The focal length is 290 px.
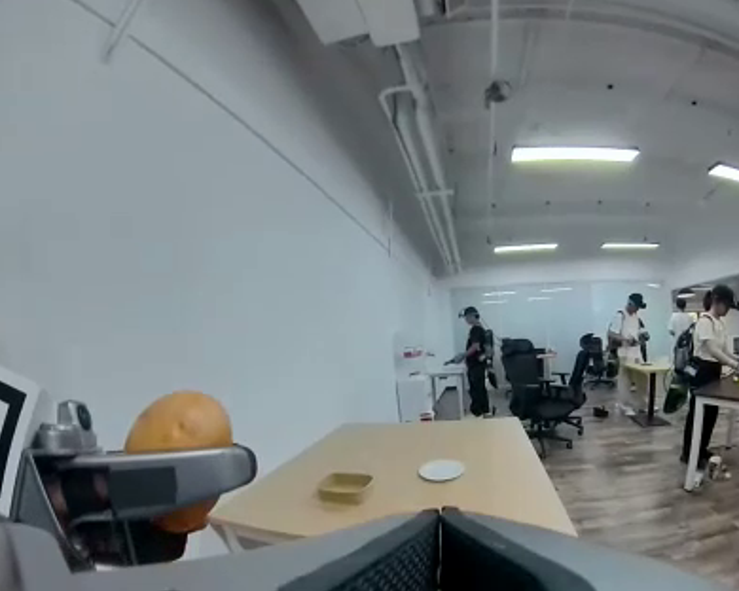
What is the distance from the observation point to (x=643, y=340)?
2526 mm

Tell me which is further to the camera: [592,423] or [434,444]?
[592,423]

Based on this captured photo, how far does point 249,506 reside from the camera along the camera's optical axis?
698mm

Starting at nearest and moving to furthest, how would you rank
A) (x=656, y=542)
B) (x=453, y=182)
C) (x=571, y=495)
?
(x=656, y=542), (x=571, y=495), (x=453, y=182)

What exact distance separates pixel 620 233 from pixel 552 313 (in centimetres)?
215.3

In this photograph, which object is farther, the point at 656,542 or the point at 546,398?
the point at 546,398

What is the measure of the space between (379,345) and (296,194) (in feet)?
4.372

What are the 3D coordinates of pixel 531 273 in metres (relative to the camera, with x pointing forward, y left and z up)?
(4.801, -2.922, 0.517)

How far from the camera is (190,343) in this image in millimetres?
800

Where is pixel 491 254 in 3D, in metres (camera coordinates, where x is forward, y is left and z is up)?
(5.144, -2.239, 0.840)

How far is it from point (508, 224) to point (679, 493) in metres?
4.995

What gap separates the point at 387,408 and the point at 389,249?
1530 mm

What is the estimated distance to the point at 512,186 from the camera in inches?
166.23

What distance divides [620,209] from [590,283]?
5.338ft

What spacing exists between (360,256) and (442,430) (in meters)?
1.387

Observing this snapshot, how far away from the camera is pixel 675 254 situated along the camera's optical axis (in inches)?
145.62

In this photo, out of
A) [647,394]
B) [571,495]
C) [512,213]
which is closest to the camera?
[571,495]

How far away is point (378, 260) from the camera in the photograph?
2.562 m

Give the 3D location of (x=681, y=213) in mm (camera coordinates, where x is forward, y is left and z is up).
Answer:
(3608, -5700, 2065)

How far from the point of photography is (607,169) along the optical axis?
3.242 meters

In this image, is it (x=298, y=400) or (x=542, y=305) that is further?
(x=542, y=305)

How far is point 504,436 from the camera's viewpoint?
100.5 centimetres

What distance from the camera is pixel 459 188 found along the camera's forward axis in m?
4.431
